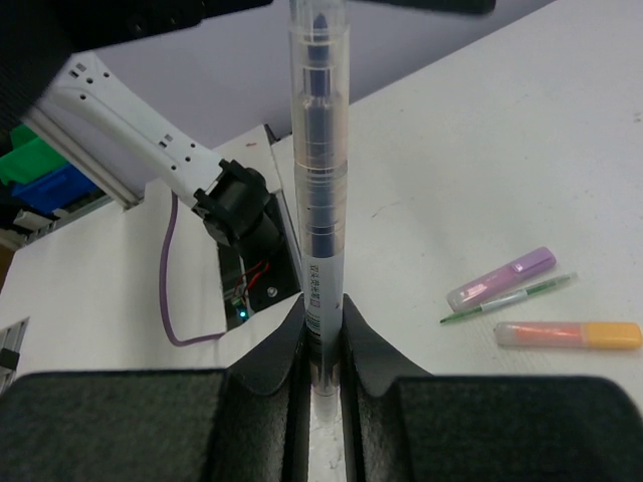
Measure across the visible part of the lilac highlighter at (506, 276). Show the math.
Real size ≈ 11.7 cm
Edges: (450, 305), (552, 254)
Apparent size = √((552 − 450)² + (305 − 254)²) = 114 px
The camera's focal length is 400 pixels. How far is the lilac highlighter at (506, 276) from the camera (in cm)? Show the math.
Distance = focal length × real size ÷ apparent size = 400 × 11.7 ÷ 114 = 41.1 cm
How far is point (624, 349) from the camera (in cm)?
35.2
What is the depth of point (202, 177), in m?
0.448
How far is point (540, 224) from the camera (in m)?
0.449
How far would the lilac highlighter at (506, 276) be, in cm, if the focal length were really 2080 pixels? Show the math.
Distance = focal length × real size ÷ apparent size = 2080 × 11.7 ÷ 114 = 213.5 cm
